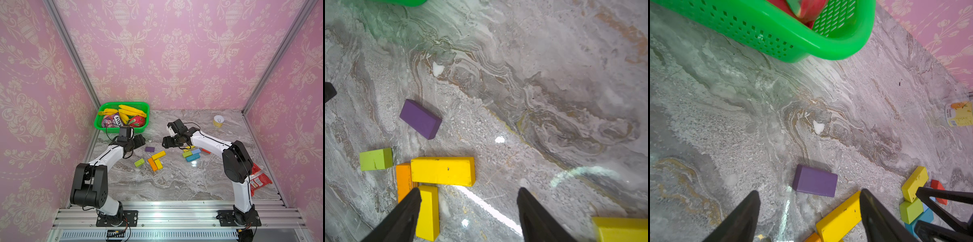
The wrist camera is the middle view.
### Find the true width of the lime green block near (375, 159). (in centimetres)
About 3.0 centimetres.

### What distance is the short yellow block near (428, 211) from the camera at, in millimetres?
About 183 millimetres.

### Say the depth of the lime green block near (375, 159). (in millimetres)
About 221 millimetres.

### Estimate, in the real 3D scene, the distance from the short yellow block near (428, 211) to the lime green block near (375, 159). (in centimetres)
About 11.6 centimetres.

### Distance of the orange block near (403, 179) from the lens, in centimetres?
About 20.0 centimetres.

